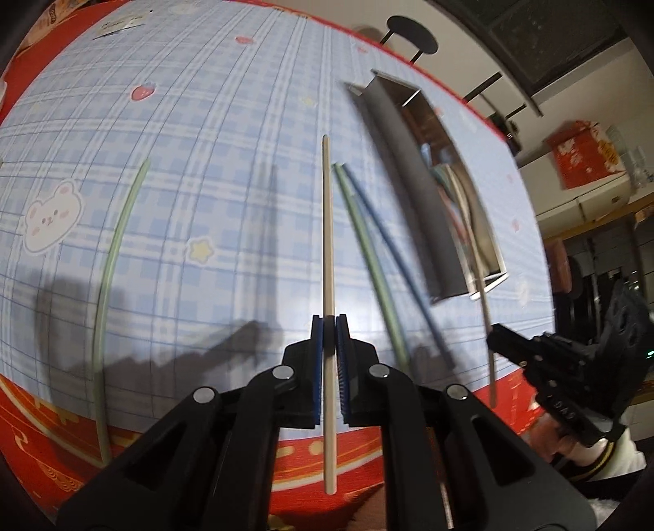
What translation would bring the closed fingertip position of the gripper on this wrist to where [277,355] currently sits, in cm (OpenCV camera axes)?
(-3.2, 2.5, 2.3)

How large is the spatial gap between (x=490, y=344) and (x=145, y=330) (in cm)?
24.9

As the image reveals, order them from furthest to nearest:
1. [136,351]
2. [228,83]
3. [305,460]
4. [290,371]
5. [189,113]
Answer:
[228,83], [189,113], [305,460], [136,351], [290,371]

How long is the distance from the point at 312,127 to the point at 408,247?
0.490 ft

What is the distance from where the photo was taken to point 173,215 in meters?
0.144

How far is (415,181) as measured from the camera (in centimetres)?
23.8

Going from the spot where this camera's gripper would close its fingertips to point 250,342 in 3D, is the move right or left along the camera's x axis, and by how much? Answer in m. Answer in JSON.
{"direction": "left", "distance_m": 0.048}

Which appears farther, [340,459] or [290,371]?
[340,459]

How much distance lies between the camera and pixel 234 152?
176 millimetres

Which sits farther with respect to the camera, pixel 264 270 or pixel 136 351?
pixel 264 270

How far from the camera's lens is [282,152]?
196 mm

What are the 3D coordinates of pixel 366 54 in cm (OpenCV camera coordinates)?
(7.1, -37.2, 33.3)

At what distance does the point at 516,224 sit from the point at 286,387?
0.535 metres

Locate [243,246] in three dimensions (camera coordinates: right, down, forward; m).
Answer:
(-0.056, -0.011, 0.162)

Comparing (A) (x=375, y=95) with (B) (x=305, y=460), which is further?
(A) (x=375, y=95)

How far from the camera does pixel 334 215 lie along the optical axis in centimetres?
20.2

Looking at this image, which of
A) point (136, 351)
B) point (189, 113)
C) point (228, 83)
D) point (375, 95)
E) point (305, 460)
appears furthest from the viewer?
point (375, 95)

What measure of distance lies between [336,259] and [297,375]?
122mm

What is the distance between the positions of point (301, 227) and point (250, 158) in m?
0.070

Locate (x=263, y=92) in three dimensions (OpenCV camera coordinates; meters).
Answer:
(-0.064, -0.171, 0.206)

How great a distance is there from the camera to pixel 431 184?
0.218m

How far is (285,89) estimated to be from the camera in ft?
0.720

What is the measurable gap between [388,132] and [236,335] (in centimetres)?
25.4

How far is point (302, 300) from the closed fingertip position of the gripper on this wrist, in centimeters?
4.5

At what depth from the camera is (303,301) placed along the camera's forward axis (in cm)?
17.1

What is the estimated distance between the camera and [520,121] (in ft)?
3.834

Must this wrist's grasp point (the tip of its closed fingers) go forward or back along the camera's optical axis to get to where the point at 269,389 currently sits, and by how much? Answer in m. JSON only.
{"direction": "back", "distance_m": 0.062}
